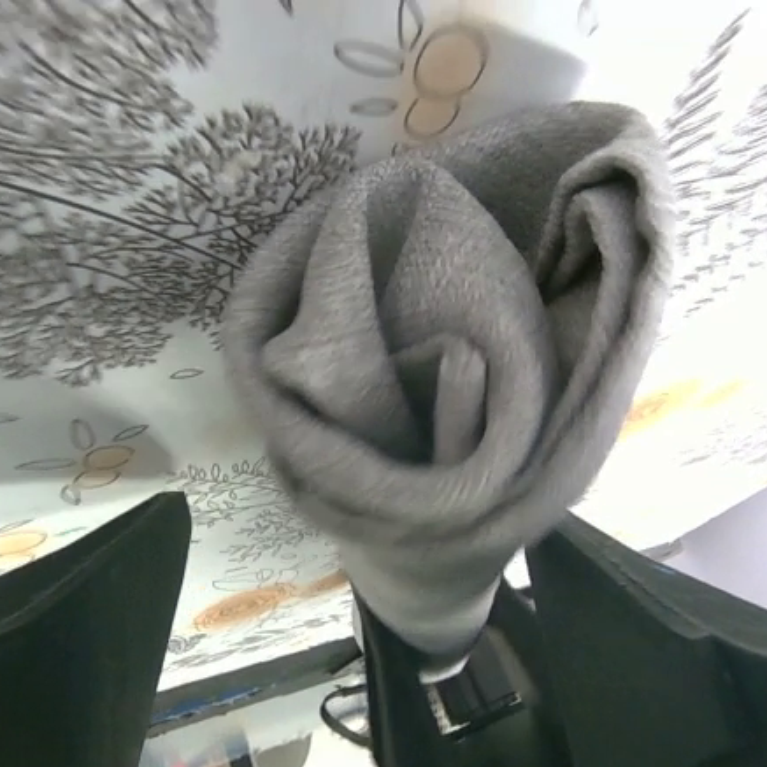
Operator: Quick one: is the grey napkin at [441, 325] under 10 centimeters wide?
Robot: Yes.
